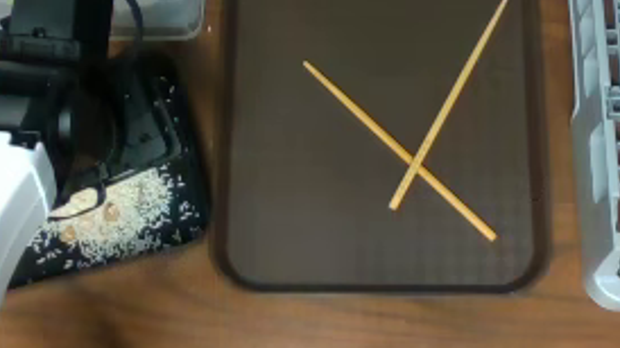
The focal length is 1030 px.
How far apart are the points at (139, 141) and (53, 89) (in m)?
0.180
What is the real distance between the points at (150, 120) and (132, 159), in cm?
3.0
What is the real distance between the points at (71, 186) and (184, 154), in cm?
8.1
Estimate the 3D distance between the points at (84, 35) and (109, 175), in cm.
12.8
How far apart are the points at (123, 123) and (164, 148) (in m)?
0.033
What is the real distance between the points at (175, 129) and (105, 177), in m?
0.060
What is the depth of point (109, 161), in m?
0.697
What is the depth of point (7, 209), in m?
0.507
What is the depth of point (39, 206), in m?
0.539
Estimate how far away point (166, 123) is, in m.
0.744
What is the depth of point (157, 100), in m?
0.752
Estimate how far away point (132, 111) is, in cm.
72.5
